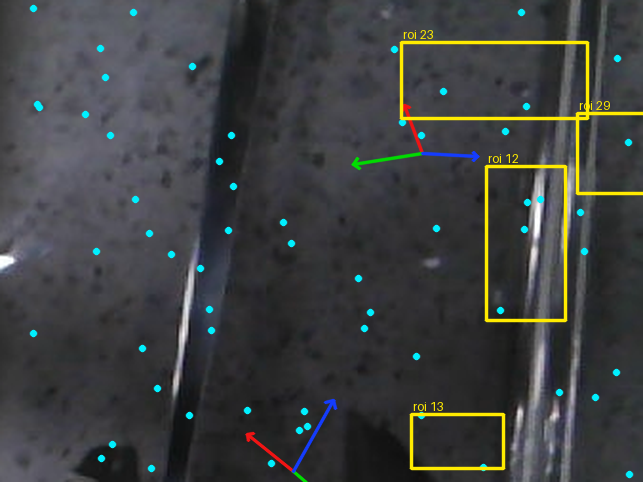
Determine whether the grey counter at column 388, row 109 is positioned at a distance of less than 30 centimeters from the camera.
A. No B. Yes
B
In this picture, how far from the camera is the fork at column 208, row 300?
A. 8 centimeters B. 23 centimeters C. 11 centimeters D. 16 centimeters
D
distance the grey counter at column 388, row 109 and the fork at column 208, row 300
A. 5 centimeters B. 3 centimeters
A
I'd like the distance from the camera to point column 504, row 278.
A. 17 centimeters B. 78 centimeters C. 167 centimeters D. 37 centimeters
A
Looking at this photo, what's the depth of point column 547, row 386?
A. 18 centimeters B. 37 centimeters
A
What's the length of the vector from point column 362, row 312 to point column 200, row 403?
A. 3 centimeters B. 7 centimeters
A
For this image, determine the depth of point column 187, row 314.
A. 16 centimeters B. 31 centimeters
A
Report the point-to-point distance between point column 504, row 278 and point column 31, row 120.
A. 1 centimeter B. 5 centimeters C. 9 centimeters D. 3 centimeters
C
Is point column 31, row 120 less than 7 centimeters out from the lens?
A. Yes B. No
B
